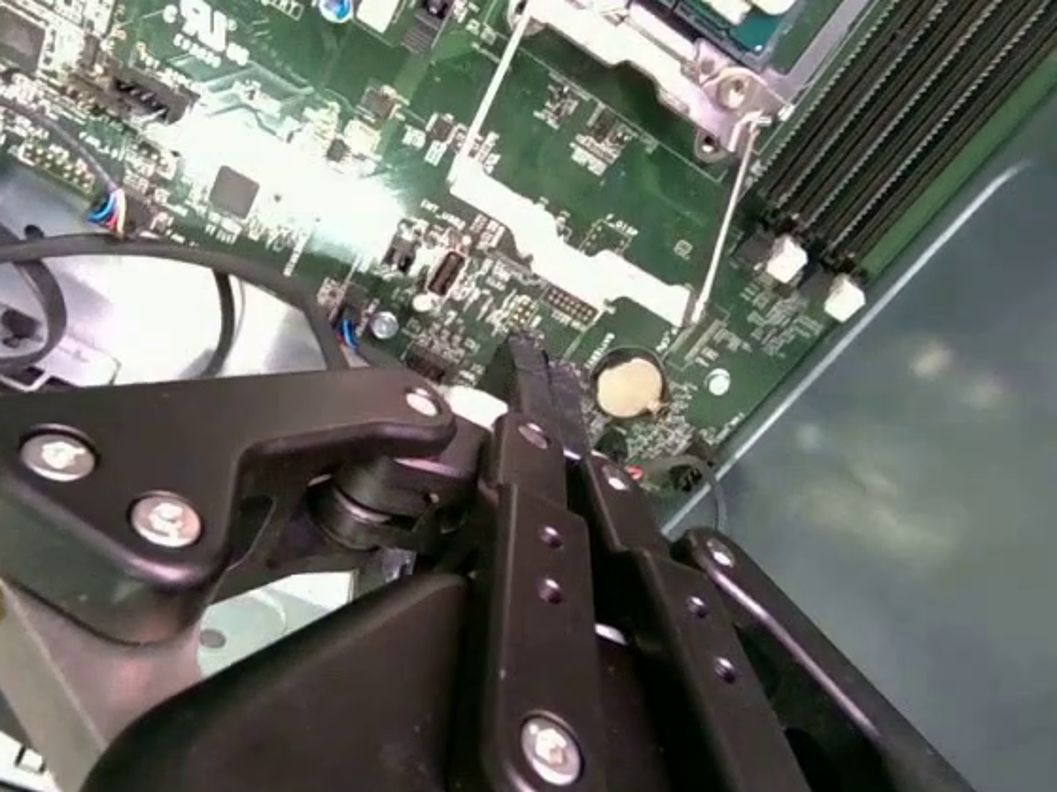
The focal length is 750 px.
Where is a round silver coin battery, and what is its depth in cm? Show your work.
Location: (628, 384)
Opposite edges: (629, 348), (629, 420)
Size in the image = 420 - 348 = 72 px
Real size: about 2.2 cm
Distance from the camera = focal length * real size / size in the image = 750 * 2.2 / 72 = 22.9 cm
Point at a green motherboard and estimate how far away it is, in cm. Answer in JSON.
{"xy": [343, 154], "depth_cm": 19.1}
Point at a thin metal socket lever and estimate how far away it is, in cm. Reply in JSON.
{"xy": [728, 216], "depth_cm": 19.4}
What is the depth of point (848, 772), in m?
0.094
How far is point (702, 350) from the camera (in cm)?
22.0
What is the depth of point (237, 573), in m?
0.097
